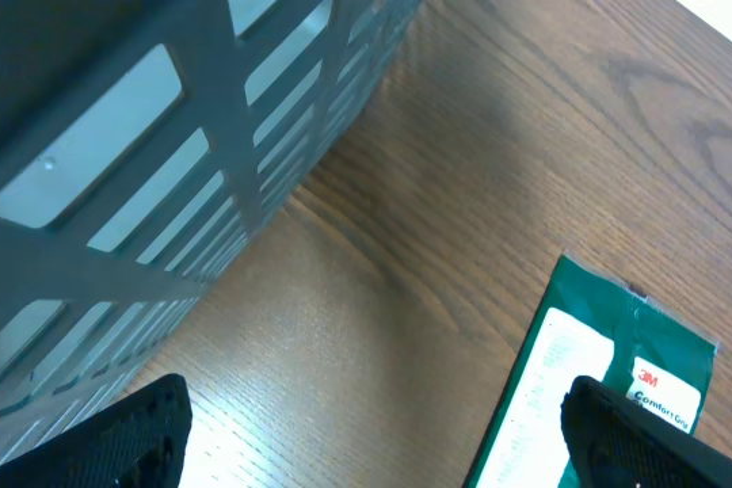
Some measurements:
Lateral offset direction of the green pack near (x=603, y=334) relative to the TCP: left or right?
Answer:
right
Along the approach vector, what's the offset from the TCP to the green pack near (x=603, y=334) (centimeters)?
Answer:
about 17.5cm
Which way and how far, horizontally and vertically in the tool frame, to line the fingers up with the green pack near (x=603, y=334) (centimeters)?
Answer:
16.1cm to the right, 11.7cm down
